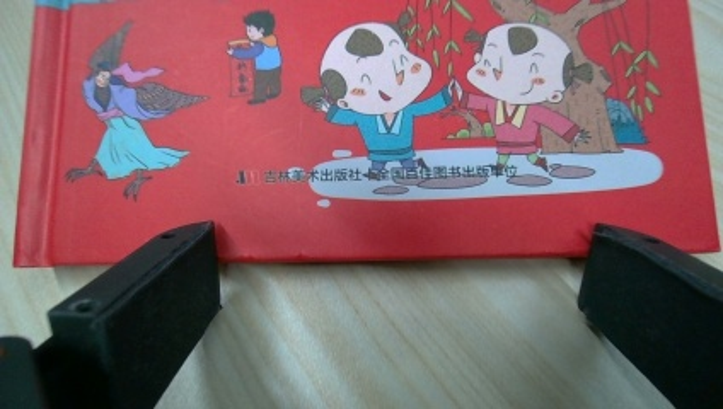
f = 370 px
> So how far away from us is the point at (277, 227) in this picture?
8.7 cm
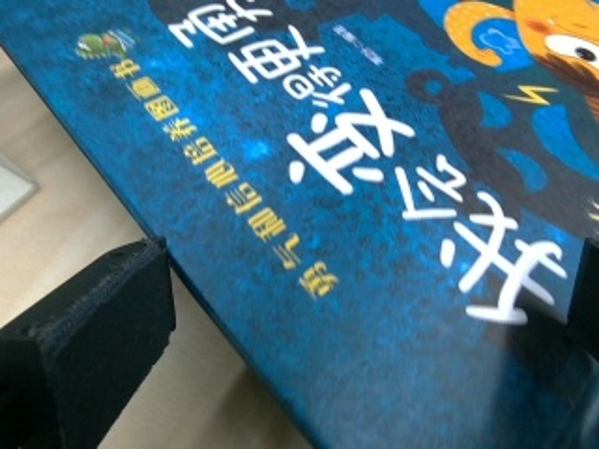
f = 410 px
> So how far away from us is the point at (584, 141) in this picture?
13.2 cm
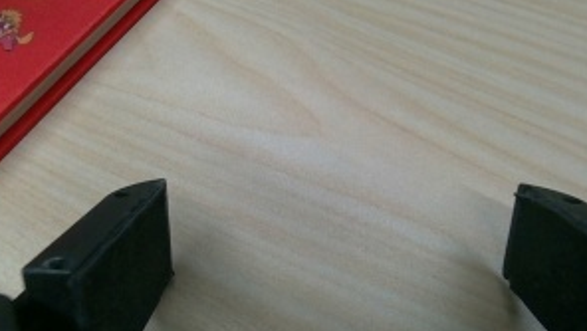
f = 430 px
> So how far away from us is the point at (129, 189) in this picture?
8.3 cm
